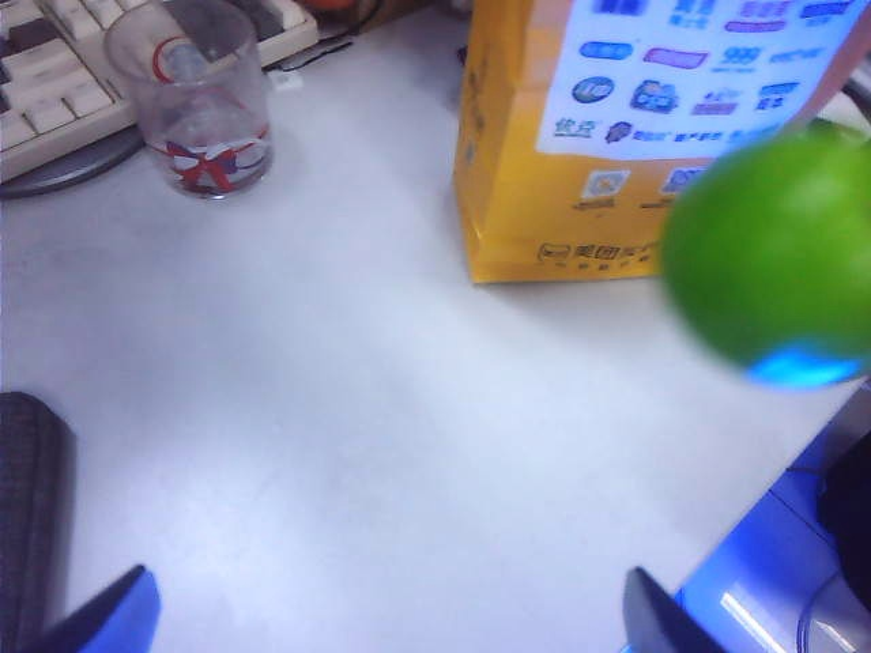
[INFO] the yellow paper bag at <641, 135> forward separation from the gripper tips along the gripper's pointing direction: 8.5 in
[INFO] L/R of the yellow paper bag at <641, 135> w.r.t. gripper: right
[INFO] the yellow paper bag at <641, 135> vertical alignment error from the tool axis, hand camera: up 0.8 in
